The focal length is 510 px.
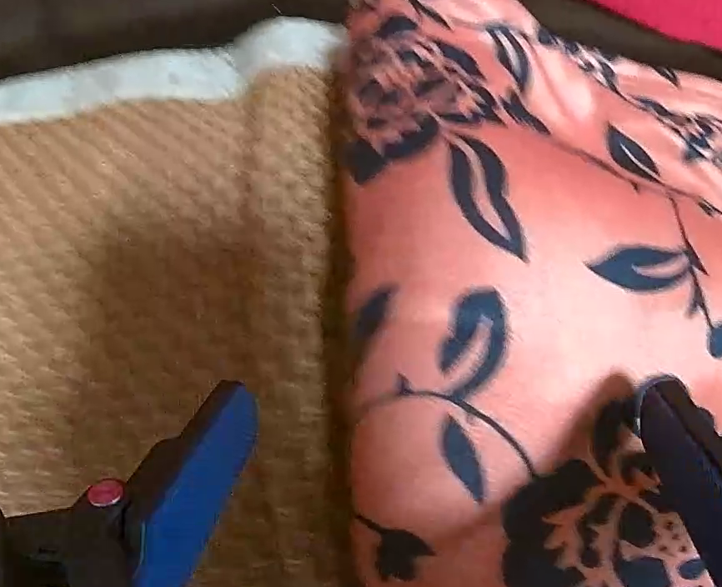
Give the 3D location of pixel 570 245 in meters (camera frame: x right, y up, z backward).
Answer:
(0.051, 0.011, -0.116)

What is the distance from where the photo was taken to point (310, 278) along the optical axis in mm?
170

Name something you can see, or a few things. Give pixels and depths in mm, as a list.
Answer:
- dark sofa (131,22): 246 mm

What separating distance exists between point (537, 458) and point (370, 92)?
116 mm

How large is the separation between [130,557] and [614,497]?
0.096 m

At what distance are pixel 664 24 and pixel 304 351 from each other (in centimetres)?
38.1

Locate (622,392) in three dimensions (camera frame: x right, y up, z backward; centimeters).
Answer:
(6.0, -2.5, -10.7)

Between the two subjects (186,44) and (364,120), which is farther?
(186,44)

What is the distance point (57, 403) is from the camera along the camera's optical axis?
0.148 metres

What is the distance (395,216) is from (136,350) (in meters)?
0.101

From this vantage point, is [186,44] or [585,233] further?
[186,44]

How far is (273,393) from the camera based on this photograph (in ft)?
0.509

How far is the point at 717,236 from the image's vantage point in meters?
0.124

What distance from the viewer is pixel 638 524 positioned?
9.3cm

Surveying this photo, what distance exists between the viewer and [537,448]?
10.3 cm

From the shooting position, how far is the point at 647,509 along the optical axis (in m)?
0.094

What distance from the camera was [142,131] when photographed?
204mm

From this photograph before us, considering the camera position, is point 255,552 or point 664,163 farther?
point 664,163
